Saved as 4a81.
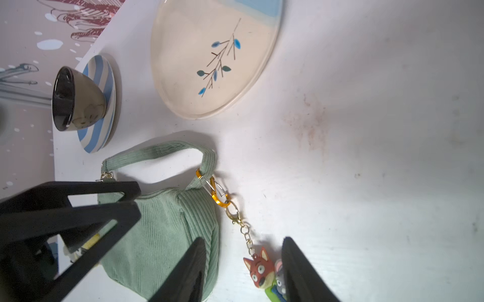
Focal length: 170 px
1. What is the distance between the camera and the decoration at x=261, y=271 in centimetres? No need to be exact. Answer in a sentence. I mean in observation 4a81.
That's 16 centimetres.
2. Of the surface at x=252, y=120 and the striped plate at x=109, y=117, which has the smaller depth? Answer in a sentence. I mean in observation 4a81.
The surface at x=252, y=120 sits closer.
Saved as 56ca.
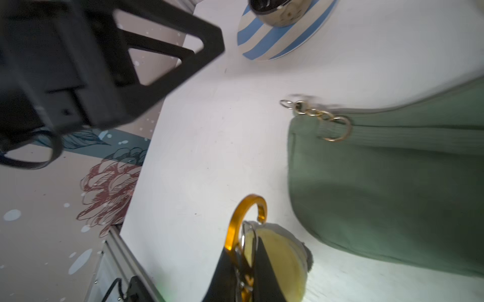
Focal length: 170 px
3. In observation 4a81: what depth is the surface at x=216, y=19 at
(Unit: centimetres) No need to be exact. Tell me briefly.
Approximately 20 centimetres.
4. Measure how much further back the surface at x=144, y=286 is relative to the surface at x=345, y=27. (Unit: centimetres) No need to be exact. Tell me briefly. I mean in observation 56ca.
Just about 12 centimetres.
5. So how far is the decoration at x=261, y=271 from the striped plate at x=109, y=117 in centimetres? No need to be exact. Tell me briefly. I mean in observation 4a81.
Somewhere around 38 centimetres.
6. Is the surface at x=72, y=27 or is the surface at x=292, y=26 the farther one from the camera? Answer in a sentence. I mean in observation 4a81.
The surface at x=72, y=27 is farther.
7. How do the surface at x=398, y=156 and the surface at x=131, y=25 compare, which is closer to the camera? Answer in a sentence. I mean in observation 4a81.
The surface at x=398, y=156 is in front.
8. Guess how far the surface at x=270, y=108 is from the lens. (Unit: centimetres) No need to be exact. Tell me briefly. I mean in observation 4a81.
About 18 centimetres from the camera.
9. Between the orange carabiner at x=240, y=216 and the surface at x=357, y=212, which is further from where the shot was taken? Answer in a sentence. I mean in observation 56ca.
It would be the surface at x=357, y=212.
